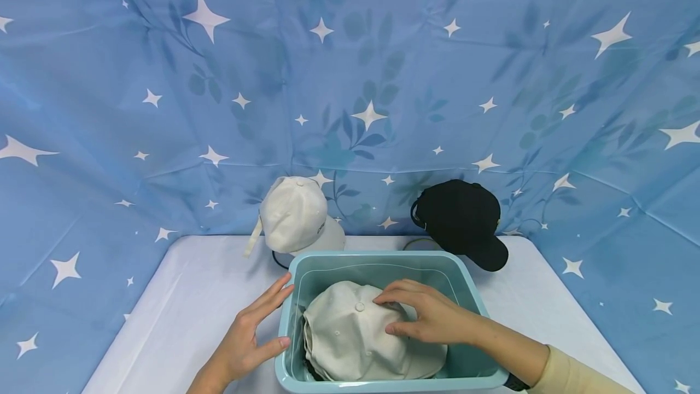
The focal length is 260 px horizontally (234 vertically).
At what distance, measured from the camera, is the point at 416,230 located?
0.76 metres

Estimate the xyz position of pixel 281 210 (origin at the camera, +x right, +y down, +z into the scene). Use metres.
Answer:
(-0.127, 0.030, 0.508)

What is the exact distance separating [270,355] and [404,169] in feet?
1.46

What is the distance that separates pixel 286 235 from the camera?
0.52 metres

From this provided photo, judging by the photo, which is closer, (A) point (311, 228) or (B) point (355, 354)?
(B) point (355, 354)

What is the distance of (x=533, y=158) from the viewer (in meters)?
0.56

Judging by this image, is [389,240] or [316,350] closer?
[316,350]

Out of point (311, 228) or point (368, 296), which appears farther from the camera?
point (311, 228)

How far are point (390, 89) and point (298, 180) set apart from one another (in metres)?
0.25

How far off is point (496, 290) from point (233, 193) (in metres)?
0.70

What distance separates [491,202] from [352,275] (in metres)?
0.34

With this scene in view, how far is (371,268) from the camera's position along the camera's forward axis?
54.6 centimetres

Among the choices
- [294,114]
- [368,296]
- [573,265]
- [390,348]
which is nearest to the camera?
[390,348]

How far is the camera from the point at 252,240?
541 mm

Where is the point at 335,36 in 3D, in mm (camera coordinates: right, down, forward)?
(-15, -262, 377)

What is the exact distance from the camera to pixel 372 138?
20.24 inches

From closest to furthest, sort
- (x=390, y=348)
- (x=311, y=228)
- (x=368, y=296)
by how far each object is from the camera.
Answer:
(x=390, y=348), (x=368, y=296), (x=311, y=228)

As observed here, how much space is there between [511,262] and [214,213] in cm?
79.0

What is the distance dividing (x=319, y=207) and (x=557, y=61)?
49.0 cm

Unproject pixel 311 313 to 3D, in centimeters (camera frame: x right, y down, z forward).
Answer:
(-6.1, 23.1, 46.0)

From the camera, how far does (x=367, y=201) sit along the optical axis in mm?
652

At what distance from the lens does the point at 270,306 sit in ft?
1.28

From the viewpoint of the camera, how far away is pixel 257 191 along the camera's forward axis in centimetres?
63.1
